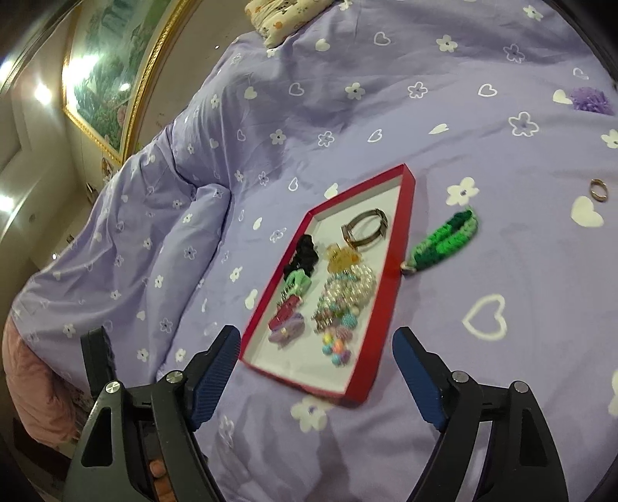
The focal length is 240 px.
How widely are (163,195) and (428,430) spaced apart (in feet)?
3.690

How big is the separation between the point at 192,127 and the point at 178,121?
21.8 cm

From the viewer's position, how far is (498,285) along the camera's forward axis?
14.2cm

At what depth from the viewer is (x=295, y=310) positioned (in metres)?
0.316

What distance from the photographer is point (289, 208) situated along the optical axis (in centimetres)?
54.3

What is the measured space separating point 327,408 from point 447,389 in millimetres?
129

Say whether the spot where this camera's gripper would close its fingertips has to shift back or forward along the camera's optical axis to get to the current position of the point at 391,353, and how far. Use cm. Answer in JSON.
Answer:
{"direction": "forward", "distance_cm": 4.7}

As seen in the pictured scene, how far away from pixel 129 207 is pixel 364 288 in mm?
1005

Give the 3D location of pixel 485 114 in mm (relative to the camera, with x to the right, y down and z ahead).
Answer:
(255, -224, 230)

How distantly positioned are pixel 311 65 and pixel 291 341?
1.936ft

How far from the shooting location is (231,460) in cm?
19.6

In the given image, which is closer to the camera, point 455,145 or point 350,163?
point 455,145

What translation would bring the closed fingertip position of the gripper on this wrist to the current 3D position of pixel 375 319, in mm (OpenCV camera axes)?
(47, 7, 50)

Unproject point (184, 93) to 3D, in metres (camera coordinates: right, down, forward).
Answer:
(-0.584, -0.775, 0.743)

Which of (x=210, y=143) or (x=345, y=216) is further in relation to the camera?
(x=210, y=143)

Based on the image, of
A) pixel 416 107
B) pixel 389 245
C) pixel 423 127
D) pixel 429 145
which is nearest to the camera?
pixel 389 245

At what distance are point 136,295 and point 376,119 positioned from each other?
0.905 meters

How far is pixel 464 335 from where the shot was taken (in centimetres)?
14.3

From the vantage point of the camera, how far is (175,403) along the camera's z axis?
5.8 centimetres

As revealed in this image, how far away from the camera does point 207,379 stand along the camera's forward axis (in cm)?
7.6

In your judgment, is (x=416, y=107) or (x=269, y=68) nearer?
(x=416, y=107)

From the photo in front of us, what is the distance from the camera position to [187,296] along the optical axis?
2.231 feet

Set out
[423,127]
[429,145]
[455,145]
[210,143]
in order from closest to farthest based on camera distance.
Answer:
[455,145] → [429,145] → [423,127] → [210,143]

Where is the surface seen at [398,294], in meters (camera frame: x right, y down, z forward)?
(0.079, 0.027, 0.210)

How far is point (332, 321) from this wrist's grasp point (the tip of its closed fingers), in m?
0.108

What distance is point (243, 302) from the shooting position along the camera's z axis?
0.440 m

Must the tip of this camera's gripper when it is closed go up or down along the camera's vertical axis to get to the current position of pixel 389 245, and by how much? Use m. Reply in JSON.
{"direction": "up", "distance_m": 0.055}
